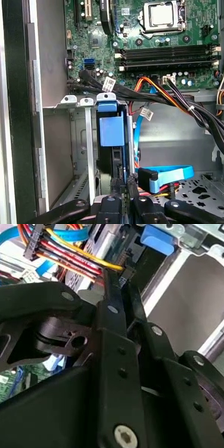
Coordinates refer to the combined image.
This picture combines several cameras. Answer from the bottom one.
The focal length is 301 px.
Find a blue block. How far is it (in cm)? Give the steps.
Position in the image: (159, 238)
Edge pixels: (142, 232), (175, 248)
Span in pixels = √((175 - 142)² + (248 - 232)²) = 37 px
True span ≈ 1.8 cm
Depth = focal length · true span / span in pixels = 301 · 1.8 / 37 = 14.6 cm
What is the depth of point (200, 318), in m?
0.224
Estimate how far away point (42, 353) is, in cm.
11.5
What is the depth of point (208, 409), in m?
0.085
